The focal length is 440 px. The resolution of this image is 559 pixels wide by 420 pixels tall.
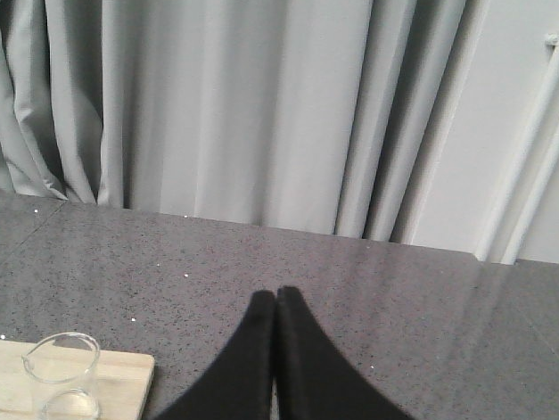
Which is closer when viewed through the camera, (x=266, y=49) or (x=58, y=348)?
(x=58, y=348)

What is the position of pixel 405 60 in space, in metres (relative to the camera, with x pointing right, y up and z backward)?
(0.184, 0.220, -0.640)

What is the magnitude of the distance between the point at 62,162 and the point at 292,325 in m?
0.67

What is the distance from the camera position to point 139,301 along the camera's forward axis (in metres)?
0.50

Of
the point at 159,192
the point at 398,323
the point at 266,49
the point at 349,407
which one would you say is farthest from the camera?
the point at 159,192

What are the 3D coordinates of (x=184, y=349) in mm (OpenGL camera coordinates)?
(-96, -141, -447)

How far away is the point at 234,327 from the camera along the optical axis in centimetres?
48.7

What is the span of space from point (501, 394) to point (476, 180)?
34.1 cm

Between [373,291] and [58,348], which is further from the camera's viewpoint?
[373,291]

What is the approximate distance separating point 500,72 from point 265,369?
66.5 centimetres

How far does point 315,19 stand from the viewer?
0.60 meters

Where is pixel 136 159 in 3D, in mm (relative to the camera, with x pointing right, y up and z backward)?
(-225, 80, -691)

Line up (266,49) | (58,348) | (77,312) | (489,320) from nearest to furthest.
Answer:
(58,348), (77,312), (489,320), (266,49)

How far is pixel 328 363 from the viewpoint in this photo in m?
0.08

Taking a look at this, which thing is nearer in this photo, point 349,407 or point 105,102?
point 349,407

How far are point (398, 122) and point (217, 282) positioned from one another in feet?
1.20

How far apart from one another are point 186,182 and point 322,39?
0.982 feet

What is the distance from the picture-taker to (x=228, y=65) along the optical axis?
2.014ft

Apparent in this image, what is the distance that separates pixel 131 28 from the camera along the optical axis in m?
0.60

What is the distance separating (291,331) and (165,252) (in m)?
0.54

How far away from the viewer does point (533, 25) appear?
59.4 cm

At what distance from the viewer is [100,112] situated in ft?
2.14

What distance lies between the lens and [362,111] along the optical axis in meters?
0.65
